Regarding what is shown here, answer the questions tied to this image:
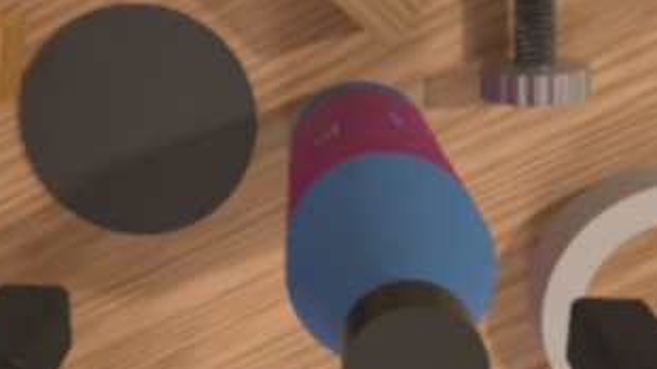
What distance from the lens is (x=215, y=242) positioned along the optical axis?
0.353 metres

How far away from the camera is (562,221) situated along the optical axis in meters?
0.347

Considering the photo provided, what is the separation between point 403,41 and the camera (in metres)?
0.331

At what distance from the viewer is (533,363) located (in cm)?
37.3

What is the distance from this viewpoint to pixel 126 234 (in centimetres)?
35.1

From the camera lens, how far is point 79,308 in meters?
0.360

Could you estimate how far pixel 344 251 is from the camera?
0.677 ft
